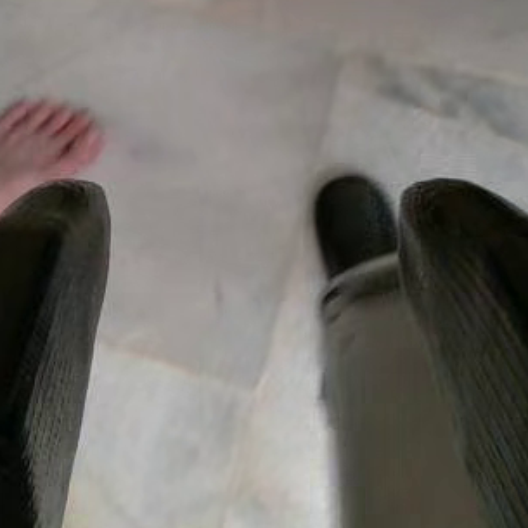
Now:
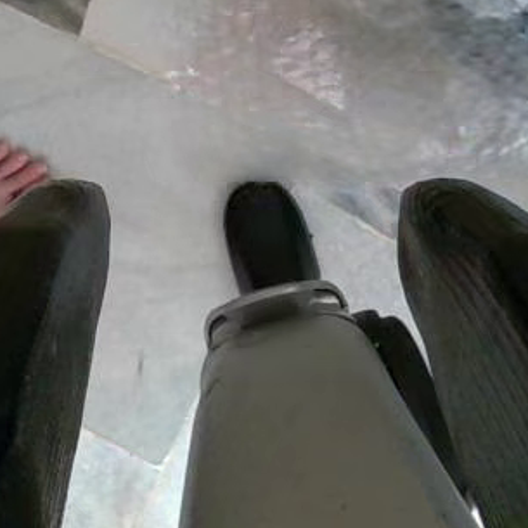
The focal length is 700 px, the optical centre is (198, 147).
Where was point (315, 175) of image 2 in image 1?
[357, 71]
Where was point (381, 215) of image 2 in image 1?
[430, 96]
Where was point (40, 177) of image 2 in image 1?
[85, 128]
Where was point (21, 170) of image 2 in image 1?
[68, 124]
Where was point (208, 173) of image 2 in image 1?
[252, 90]
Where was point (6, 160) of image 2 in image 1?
[52, 117]
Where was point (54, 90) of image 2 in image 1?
[85, 43]
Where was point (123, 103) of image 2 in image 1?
[154, 40]
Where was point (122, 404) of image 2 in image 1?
[208, 335]
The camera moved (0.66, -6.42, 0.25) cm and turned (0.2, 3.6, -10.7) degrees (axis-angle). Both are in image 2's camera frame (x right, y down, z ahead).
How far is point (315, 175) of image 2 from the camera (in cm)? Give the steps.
Same point in image 1: (357, 71)
Lens distortion: small
Without the rotation = (357, 71) rotated by (-0.2, -3.6, 10.7) degrees = (322, 101)
Disparity in y = 101 − 175 = -74 px
Pixels from centre = 101 − 147 = -46 px
Depth = (focal length × move down − pixels from centre × move ahead) ÷ disparity = (700 × (-6.42) − (-46) × 0.25) ÷ (-74) = (-4494 − (-11.5)) ÷ (-74) = -4482.5 ÷ (-74) = 60.6 cm
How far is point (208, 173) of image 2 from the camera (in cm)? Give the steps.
Same point in image 1: (252, 90)
Lens distortion: small
Without the rotation = (252, 90) rotated by (-0.2, -3.6, 10.7) degrees = (218, 100)
Disparity in y = 100 − 173 = -73 px
Pixels from centre = 100 − 147 = -47 px
Depth = (focal length × move down − pixels from centre × move ahead) ÷ disparity = (700 × (-6.42) − (-47) × 0.25) ÷ (-73) = (-4494 − (-11.75)) ÷ (-73) = -4482.25 ÷ (-73) = 61.4 cm
